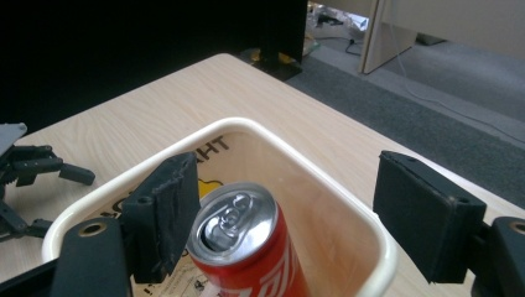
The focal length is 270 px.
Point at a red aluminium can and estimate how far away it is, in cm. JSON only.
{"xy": [242, 250], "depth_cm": 13.9}
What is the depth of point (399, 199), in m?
0.09
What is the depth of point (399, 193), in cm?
8.5
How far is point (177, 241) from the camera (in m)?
0.08
